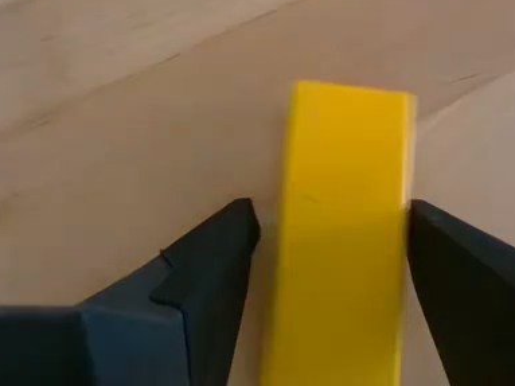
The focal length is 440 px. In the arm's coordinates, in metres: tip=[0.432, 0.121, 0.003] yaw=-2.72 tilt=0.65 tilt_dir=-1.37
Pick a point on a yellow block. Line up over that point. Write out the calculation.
Yellow block: pixel (338, 225)
Spot straight below the gripper: (321, 223)
Gap right in the picture ≈ 0.000 m
Gap up in the picture ≈ -0.001 m
Picture right, in the arm's axes = (cos(yaw), sin(yaw)) = (cos(-2.72), sin(-2.72)) = (-0.912, -0.409)
Picture up, in the arm's axes = (-sin(yaw), cos(yaw)) = (0.409, -0.912)
Move = gap right × picture right + gap up × picture up = 0.000 × (-0.912, -0.409) + (-0.001) × (0.409, -0.912) = (0.000, 0.001) m
New position = tip + move = (0.432, 0.121) + (0.000, 0.001) = (0.432, 0.122) m
Length of the move = √(0.000² + 0.001²) = 0.001 m
Already lined up (within 0.02 m)? 0.001 < 0.02, so yes
